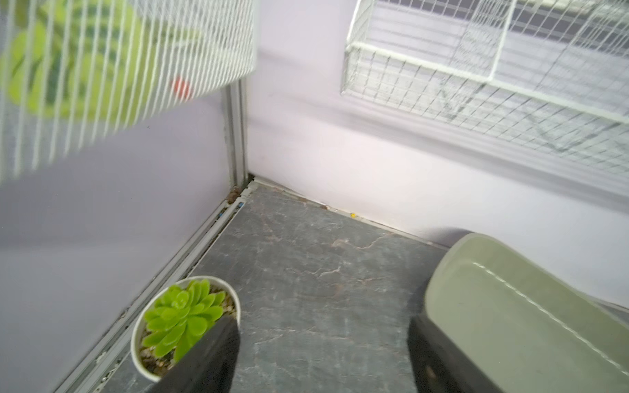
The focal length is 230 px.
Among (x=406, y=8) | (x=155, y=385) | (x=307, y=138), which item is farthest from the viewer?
(x=307, y=138)

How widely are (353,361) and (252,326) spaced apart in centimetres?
14.1

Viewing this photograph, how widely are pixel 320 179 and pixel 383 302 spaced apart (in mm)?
247

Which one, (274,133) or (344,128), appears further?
(274,133)

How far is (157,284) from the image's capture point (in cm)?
36.8

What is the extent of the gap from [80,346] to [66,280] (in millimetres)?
94

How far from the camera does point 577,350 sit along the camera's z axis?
0.354 meters

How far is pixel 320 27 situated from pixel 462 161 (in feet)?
1.008

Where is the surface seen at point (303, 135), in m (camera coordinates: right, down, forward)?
(-0.020, -0.110, 0.449)

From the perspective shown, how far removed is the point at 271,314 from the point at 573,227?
1.774 feet

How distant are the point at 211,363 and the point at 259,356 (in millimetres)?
256

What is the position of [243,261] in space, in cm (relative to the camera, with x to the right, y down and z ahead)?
(-11.6, 10.1, 38.6)

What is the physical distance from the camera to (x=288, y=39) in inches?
14.42

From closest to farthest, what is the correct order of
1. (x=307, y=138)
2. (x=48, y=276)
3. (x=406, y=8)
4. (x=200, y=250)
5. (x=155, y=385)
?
(x=155, y=385), (x=48, y=276), (x=406, y=8), (x=200, y=250), (x=307, y=138)

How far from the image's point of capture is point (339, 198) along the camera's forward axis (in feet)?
1.655

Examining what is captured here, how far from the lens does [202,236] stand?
1.433 feet

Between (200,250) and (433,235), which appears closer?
(200,250)

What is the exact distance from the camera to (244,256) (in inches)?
15.41

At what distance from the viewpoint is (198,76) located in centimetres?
14.0

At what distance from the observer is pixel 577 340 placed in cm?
36.4

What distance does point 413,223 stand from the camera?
0.486 meters

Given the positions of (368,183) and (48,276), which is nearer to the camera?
(48,276)

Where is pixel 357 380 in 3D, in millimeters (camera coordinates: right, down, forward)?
(55, 217, 291)
